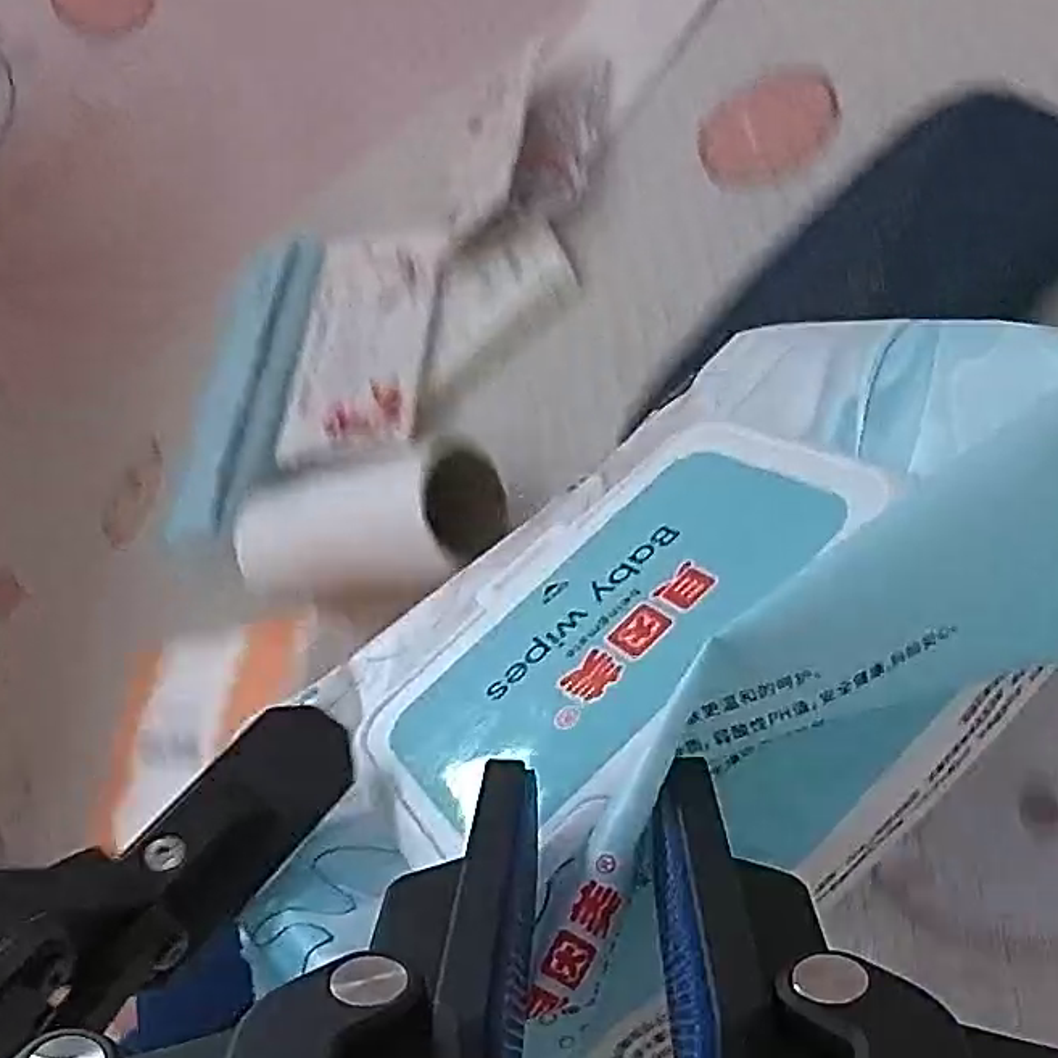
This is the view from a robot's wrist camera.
1. If something is placed just right of the cardboard tube in the picture, is it on the side of the cardboard tube that faces the baby wipes pack? Return JSON.
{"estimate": "yes"}
2. If only the left half of the picture were kept, would the baby wipes pack be cropped out? Return JSON.
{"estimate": "yes"}
3. If this photo were converted to a disparity image with closer points shown lighter, which would be darker, the baby wipes pack or the cardboard tube? Return JSON.
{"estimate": "the cardboard tube"}
4. Which wording, closer to or farther from, turns 'the cardboard tube is ___ the lens than the baby wipes pack' into a correct statement? Return JSON.
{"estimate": "farther from"}
